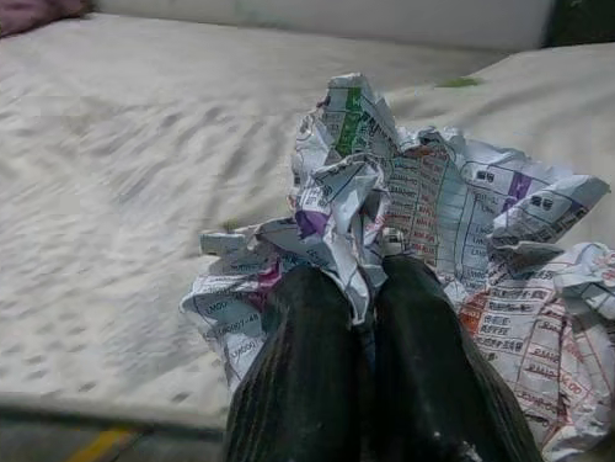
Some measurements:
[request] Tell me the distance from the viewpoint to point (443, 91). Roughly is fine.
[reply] Roughly 15 inches.
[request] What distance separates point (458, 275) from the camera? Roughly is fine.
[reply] I'd estimate 5 inches.
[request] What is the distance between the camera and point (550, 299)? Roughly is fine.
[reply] Approximately 4 inches.
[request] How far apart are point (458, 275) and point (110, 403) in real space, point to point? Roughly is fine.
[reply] Just about 9 inches.
